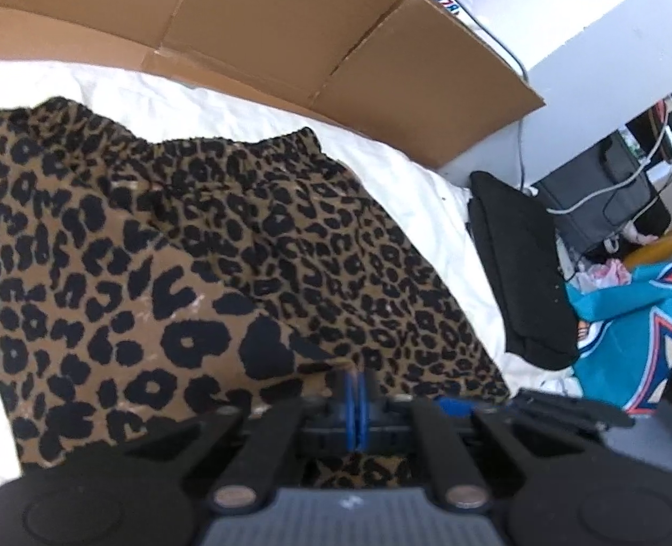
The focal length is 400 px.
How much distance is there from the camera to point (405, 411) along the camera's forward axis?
0.325ft

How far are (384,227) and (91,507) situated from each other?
1.166 feet

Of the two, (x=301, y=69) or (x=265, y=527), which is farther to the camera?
(x=301, y=69)

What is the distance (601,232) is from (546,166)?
1.441 feet

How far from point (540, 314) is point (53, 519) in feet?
1.775

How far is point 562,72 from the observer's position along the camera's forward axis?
40.0cm

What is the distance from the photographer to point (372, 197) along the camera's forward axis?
413 mm

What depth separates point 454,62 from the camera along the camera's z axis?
15.51 inches

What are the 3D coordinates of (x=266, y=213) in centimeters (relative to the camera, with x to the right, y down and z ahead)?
(-5.4, -4.7, 30.4)

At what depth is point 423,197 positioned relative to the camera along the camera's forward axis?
1.482 feet

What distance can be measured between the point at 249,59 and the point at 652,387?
67.9 centimetres

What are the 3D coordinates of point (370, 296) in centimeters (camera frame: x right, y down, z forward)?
(2.9, 2.0, 33.2)

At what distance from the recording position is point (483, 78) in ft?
1.341

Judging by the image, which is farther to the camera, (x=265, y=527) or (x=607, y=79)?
(x=607, y=79)

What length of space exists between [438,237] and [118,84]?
370mm

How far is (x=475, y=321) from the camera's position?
40.6cm

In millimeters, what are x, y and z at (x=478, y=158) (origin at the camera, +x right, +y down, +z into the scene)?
(207, -170, 536)

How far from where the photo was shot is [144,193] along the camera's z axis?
0.784 ft

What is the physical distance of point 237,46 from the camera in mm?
393

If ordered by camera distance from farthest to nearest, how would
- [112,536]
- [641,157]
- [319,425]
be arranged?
[641,157] > [319,425] > [112,536]

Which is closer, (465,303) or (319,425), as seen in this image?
(319,425)

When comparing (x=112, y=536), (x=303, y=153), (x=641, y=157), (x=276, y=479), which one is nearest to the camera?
(x=112, y=536)

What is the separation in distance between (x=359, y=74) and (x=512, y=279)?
31.7 cm
